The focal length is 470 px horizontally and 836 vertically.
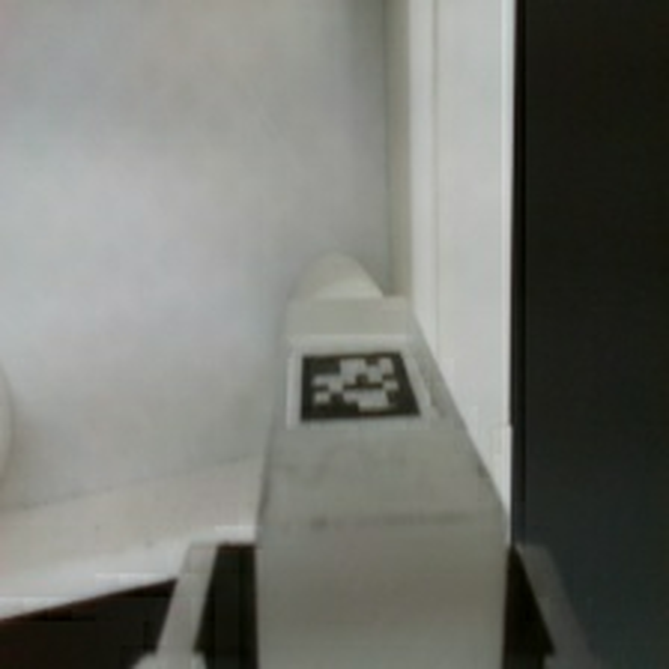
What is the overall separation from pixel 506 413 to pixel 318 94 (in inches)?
2.97

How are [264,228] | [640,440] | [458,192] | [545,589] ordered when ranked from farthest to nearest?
[640,440] > [264,228] > [458,192] > [545,589]

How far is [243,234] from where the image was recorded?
14.4 centimetres

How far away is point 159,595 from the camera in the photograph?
15.8 cm

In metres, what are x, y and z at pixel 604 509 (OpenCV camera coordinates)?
(0.098, 0.037, 0.174)

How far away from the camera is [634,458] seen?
0.173 metres

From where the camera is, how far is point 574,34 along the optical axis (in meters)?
0.148

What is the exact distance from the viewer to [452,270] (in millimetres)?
126

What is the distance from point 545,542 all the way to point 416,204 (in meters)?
0.097

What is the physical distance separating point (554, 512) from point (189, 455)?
0.128 m

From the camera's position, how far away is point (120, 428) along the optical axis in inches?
5.79

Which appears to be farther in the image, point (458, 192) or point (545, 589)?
point (458, 192)

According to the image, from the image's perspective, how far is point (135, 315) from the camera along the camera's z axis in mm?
143

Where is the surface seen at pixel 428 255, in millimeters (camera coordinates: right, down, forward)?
(24, -11, 125)

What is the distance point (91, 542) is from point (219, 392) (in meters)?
0.042

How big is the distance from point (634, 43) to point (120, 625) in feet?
0.652

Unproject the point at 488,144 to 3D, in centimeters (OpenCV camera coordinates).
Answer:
(3.8, -2.7, 12.2)

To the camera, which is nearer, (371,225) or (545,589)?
(545,589)

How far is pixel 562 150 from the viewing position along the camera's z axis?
15.3cm

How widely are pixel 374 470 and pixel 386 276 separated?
3.38 inches

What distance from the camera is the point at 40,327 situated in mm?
140

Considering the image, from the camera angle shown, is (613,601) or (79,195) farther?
(613,601)

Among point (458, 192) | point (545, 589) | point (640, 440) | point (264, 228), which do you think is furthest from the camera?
point (640, 440)
